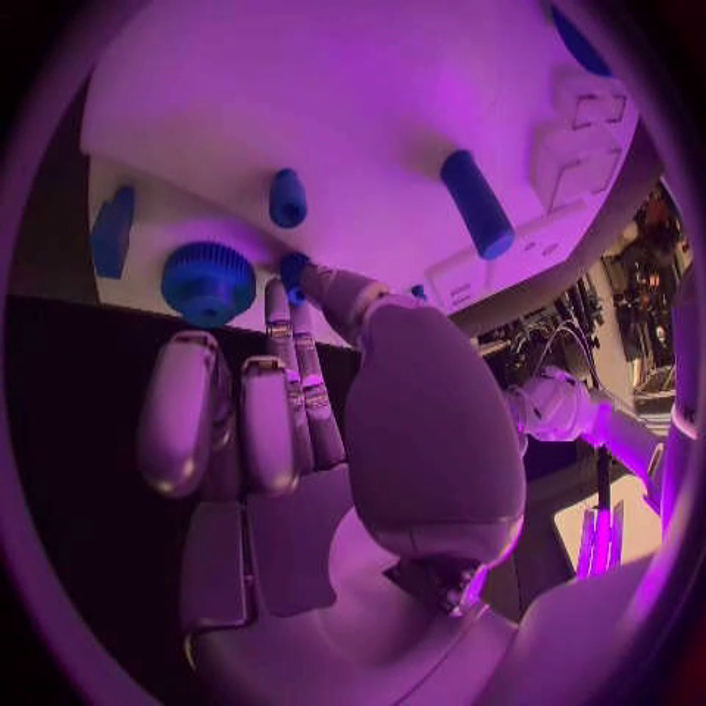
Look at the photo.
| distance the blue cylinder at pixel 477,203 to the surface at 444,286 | 13.3 cm |
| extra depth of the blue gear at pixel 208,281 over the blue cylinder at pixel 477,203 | 3.2 cm |
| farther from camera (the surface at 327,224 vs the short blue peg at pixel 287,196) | the surface at 327,224 |
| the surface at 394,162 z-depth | 6.7 cm |
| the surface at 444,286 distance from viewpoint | 18.3 cm |
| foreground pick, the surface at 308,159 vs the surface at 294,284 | the surface at 308,159 |
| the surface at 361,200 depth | 8.6 cm |
